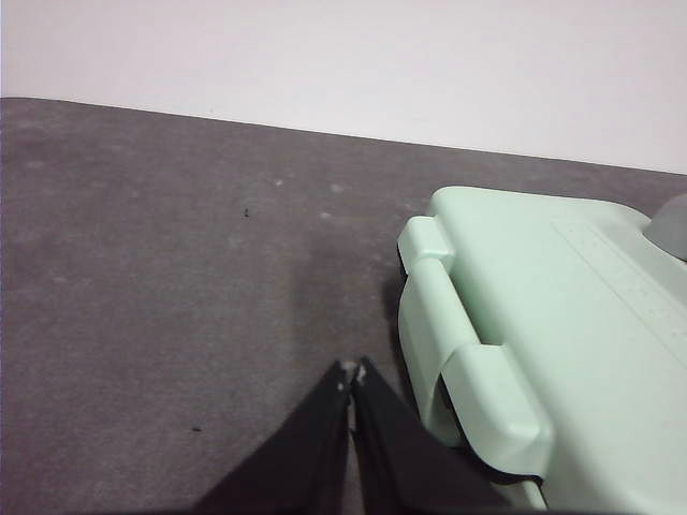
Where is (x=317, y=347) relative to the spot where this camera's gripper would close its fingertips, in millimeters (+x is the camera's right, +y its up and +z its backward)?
(-23, -28, -193)

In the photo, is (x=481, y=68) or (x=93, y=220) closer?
(x=93, y=220)

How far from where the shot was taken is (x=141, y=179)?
485 mm

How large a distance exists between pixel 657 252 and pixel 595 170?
0.49 meters

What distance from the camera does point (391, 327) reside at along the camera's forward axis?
1.132ft

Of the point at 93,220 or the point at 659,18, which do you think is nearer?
the point at 93,220

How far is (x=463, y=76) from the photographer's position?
2.258 ft

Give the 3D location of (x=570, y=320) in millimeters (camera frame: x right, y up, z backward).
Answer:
(100, -29, -225)

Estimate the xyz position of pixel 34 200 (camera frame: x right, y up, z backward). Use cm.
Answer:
(-27.2, 5.0, -42.1)

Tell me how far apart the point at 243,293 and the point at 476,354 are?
195 mm

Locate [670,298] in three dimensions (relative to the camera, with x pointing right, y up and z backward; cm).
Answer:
(16.4, -2.1, -25.3)

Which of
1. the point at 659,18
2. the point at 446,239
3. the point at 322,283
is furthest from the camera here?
the point at 659,18

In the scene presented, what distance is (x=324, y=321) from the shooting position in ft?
1.11

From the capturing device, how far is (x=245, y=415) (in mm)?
263

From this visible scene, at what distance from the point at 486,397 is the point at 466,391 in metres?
0.01

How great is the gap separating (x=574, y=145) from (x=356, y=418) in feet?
2.51

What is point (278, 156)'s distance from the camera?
1.966 ft

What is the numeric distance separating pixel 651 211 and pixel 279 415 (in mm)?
561

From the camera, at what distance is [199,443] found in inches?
9.63

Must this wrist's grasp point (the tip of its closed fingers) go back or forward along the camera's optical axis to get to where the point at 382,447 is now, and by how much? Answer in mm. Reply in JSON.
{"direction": "back", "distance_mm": 44}

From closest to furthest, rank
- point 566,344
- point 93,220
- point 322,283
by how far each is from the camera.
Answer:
point 566,344, point 322,283, point 93,220

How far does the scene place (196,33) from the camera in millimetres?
629

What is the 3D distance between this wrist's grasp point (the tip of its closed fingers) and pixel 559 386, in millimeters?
103

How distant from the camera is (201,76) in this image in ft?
2.15

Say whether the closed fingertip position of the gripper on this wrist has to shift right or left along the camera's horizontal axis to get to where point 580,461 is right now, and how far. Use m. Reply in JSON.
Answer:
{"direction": "right", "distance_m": 0.076}

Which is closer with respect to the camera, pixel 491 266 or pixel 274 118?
pixel 491 266

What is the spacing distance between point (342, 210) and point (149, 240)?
188 mm
